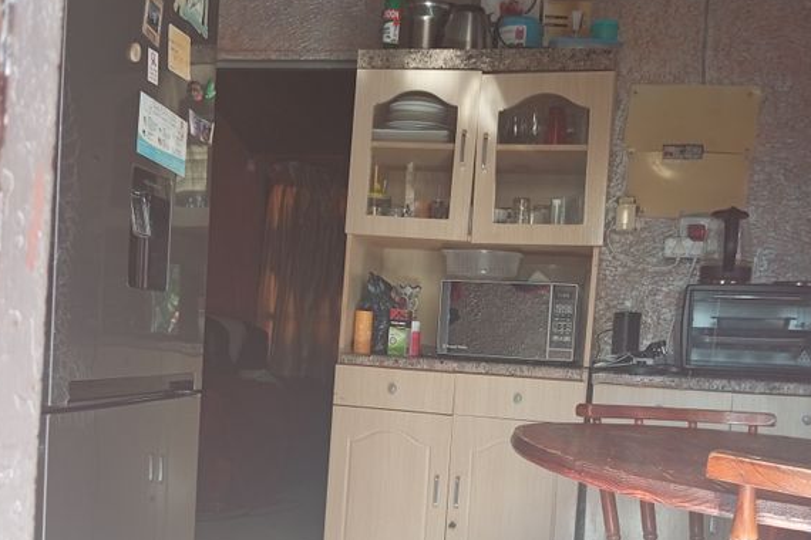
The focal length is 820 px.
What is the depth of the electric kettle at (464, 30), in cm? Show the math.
Edges: (443, 28), (491, 28)
Actual span ≈ 16.0 cm
Span in pixels = 491 − 443 = 48 px
Depth = focal length × actual span / span in pixels = 820 × 16.0 / 48 = 273.3 cm
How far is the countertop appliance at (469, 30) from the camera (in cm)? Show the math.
Edges: (443, 28), (491, 28)
Actual span ≈ 16.0 cm
Span in pixels = 491 − 443 = 48 px
Depth = focal length × actual span / span in pixels = 820 × 16.0 / 48 = 273.3 cm
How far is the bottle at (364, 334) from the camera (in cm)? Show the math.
Edges: (364, 308), (361, 355)
Actual span ≈ 16.2 cm
Span in pixels = √((364 − 361)² + (355 − 308)²) = 47 px
Depth = focal length × actual span / span in pixels = 820 × 16.2 / 47 = 282.6 cm
